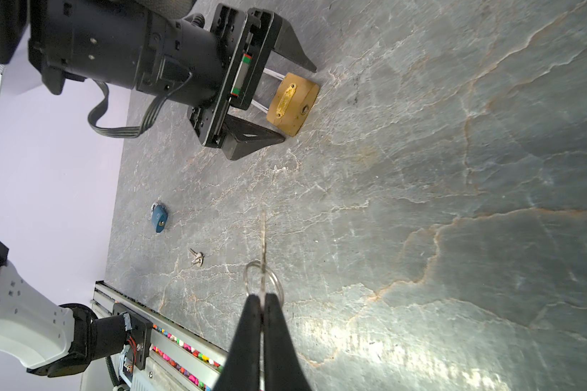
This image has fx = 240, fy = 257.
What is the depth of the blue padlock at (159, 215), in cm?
44.0
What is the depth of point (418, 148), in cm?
18.2
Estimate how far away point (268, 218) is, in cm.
27.6
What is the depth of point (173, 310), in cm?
38.7
